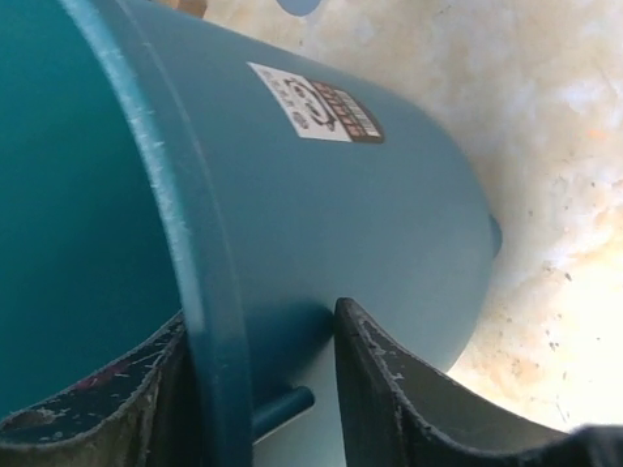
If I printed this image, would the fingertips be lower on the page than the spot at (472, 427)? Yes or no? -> no
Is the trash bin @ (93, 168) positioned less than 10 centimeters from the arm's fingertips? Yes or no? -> no
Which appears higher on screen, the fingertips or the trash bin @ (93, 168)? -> the trash bin @ (93, 168)
